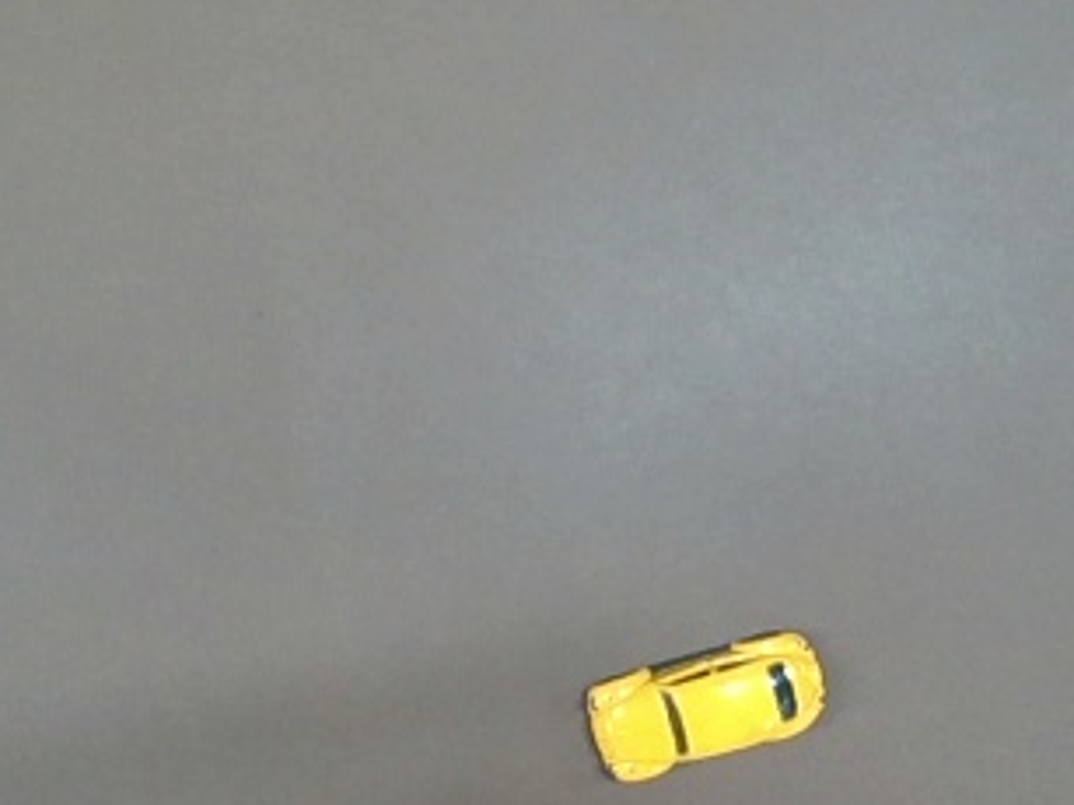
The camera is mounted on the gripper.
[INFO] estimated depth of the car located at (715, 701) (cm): 60
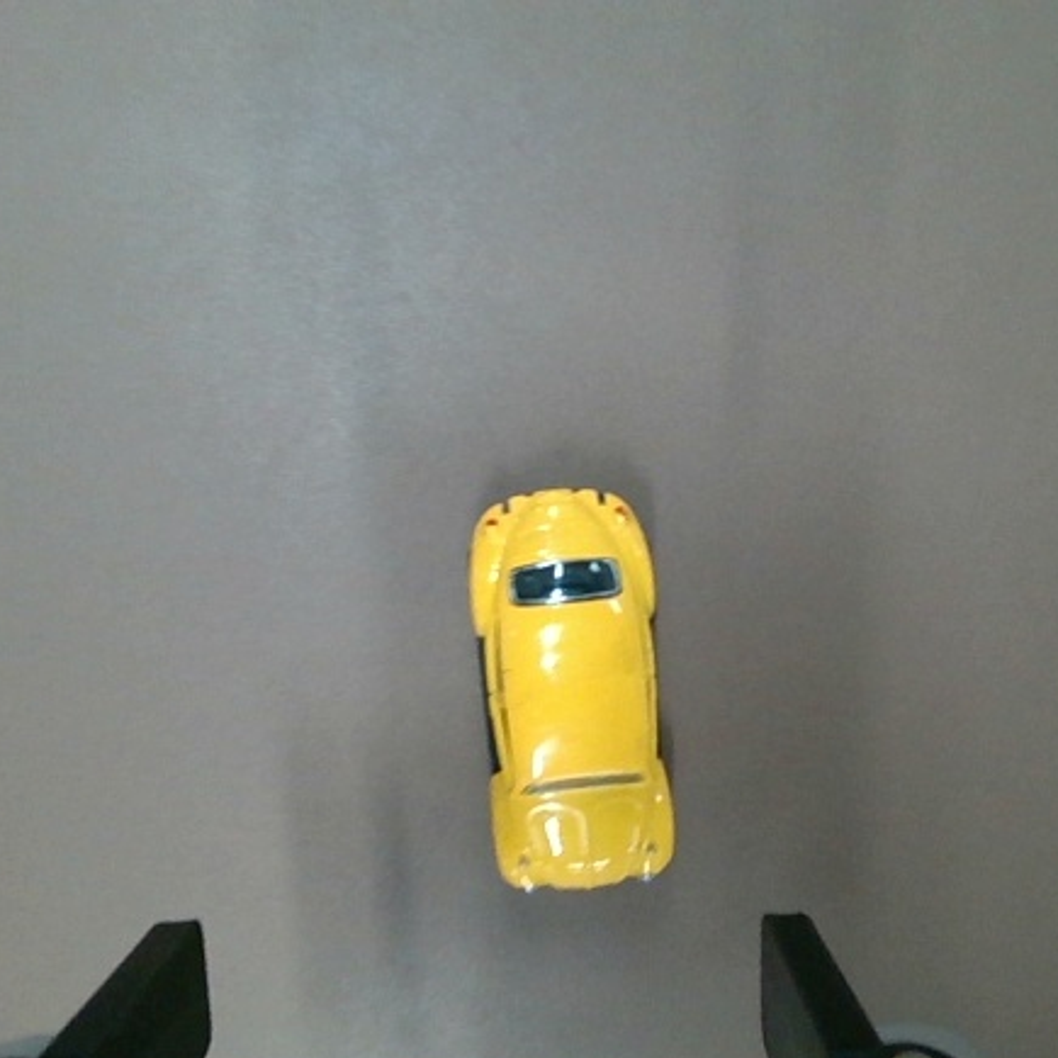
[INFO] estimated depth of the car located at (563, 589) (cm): 23
